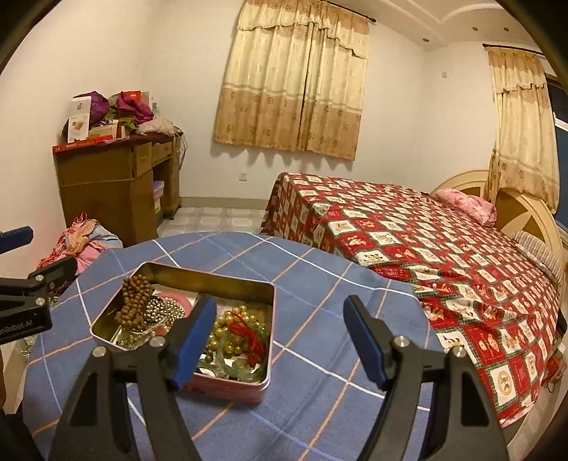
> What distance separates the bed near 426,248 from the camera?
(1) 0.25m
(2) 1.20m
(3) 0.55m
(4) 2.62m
3
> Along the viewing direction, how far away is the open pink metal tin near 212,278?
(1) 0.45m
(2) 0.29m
2
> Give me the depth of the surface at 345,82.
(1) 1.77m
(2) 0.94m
1
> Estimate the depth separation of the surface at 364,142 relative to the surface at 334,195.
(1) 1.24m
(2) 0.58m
1
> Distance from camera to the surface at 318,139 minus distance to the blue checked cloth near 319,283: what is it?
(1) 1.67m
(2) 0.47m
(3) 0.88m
1
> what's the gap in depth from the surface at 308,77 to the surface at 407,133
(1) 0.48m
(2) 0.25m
1
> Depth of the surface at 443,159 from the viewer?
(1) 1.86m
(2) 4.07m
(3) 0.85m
1
